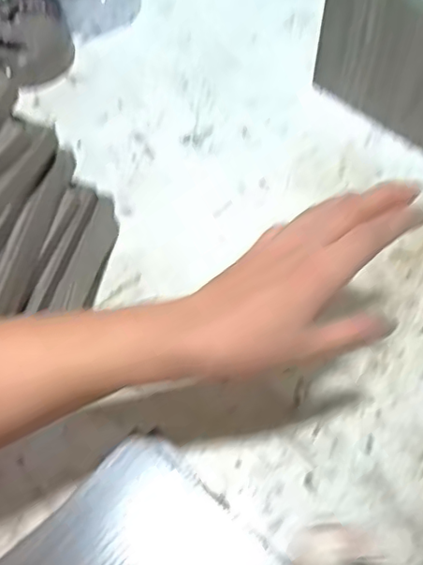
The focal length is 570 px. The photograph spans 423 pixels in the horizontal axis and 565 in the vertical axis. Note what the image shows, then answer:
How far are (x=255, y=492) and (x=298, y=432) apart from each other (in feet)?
0.188

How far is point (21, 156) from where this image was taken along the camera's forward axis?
1.278ft

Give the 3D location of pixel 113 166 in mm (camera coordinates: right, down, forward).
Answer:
(-93, -107, 568)

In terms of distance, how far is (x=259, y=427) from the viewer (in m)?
0.436

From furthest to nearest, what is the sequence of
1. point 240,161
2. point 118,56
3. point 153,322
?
point 118,56 → point 240,161 → point 153,322

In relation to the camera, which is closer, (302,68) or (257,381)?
(257,381)

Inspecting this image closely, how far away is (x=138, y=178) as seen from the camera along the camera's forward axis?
1.849 ft

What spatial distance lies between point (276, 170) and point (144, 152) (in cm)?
12.9

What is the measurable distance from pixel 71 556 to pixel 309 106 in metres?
0.467

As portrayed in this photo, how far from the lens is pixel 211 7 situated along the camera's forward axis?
2.216ft

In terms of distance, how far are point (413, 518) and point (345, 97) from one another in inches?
15.66

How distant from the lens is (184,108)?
60.4 centimetres

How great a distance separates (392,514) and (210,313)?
0.744 feet

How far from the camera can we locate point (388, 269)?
1.655ft

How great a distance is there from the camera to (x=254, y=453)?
42.6 cm

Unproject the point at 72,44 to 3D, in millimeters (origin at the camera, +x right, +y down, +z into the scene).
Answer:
(-143, -238, 630)

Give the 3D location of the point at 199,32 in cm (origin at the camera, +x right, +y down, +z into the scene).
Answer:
(-1.3, -26.0, 65.8)

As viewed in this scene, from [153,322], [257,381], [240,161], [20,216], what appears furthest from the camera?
[240,161]

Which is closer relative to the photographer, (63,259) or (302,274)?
(302,274)

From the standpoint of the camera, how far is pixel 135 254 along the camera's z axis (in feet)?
1.708

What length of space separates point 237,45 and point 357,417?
416mm

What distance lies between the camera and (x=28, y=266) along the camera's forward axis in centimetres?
41.7

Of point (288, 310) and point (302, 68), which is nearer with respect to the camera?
point (288, 310)
